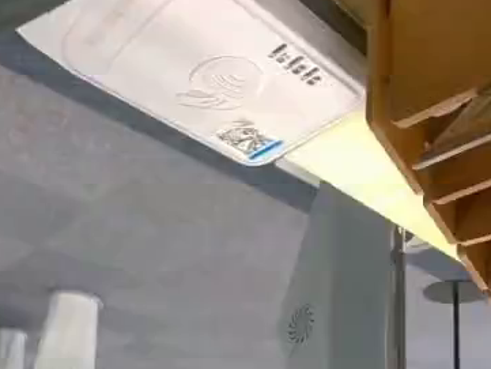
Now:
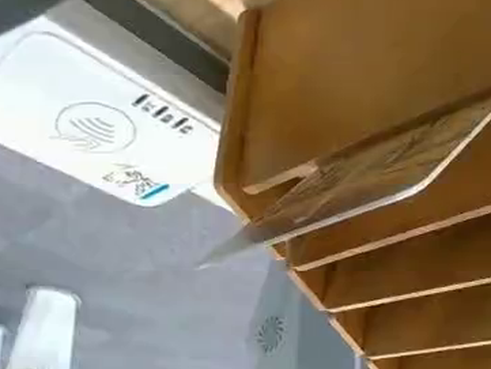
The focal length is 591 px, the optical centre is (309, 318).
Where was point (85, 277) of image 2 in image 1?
[107, 280]
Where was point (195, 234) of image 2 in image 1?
[216, 232]
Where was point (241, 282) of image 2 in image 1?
[262, 279]
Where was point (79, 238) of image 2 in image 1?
[102, 240]
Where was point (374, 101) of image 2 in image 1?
out of view
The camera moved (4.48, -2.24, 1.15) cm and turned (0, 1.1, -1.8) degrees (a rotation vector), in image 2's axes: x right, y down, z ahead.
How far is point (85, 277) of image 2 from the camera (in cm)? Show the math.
Match in image 1: (107, 280)
Lens distortion: small
Corrected for the turn = (107, 280) rotated by (0, -1.1, 1.8) degrees = (96, 273)
Shift in x = 96 - 85 = 11 px
Pixels from centre = 96 - 309 = -213 px
Depth = (focal length × move right - pixels from centre × move ahead) / shift = (591 × 4.48 - (-213) × 1.15) / 11 = (2647.68 - (-244.95)) / 11 = 2892.63 / 11 = 263.0 cm
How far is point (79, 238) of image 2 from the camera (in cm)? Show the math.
Match in image 1: (102, 240)
Lens distortion: small
Corrected for the turn = (102, 240) rotated by (0, -1.1, 1.8) degrees = (92, 233)
Shift in x = 92 - 79 = 13 px
Pixels from centre = 92 - 309 = -217 px
Depth = (focal length × move right - pixels from centre × move ahead) / shift = (591 × 4.48 - (-217) × 1.15) / 13 = (2647.68 - (-249.55)) / 13 = 2897.23 / 13 = 222.9 cm
